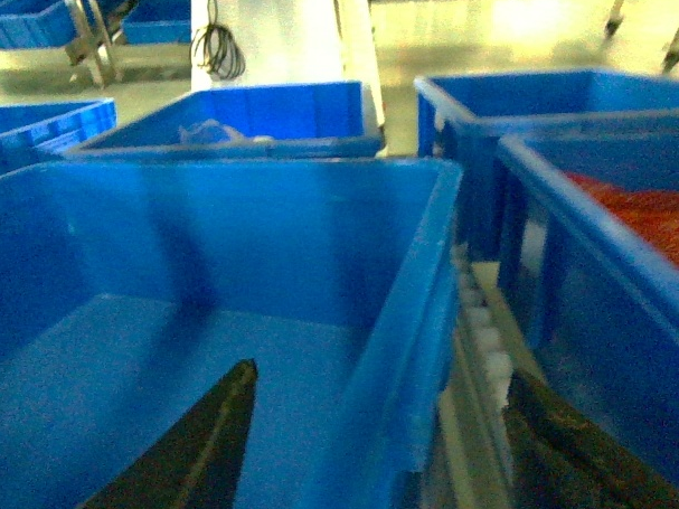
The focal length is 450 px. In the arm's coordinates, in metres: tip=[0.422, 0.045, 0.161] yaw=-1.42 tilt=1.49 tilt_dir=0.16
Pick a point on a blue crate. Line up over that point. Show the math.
Blue crate: at (469, 124)
Where the gripper would land: (369, 455)
Gap right in the picture: about 0.130 m
Gap up in the picture: about 0.419 m
Picture right, in the arm's axes = (cos(yaw), sin(yaw)) = (cos(-1.42), sin(-1.42)) = (0.150, -0.989)
Picture up, in the arm's axes = (-sin(yaw), cos(yaw)) = (0.989, 0.150)
Move = gap right * picture right + gap up * picture up = 0.130 * (0.150, -0.989) + 0.419 * (0.989, 0.150) = (0.434, -0.066) m
New position = tip + move = (0.422, 0.045) + (0.434, -0.066) = (0.856, -0.021) m
Length of the move = sqrt(0.434^2 + (-0.066)^2) = 0.439 m
Already lined up (within 0.02 m)? 0.439 >= 0.02, so no
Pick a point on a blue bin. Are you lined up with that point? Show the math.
Blue bin: at (568, 290)
Where the gripper would land: (369, 455)
Gap right in the picture: about 0.155 m
Gap up in the picture: about 0.193 m
Picture right, in the arm's axes = (cos(yaw), sin(yaw)) = (cos(-1.42), sin(-1.42)) = (0.150, -0.989)
Picture up, in the arm's axes = (-sin(yaw), cos(yaw)) = (0.989, 0.150)
Move = gap right * picture right + gap up * picture up = 0.155 * (0.150, -0.989) + 0.193 * (0.989, 0.150) = (0.214, -0.124) m
New position = tip + move = (0.422, 0.045) + (0.214, -0.124) = (0.636, -0.079) m
Length of the move = sqrt(0.214^2 + (-0.124)^2) = 0.247 m
Lined up (within 0.02 m)? 0.247 >= 0.02, so no
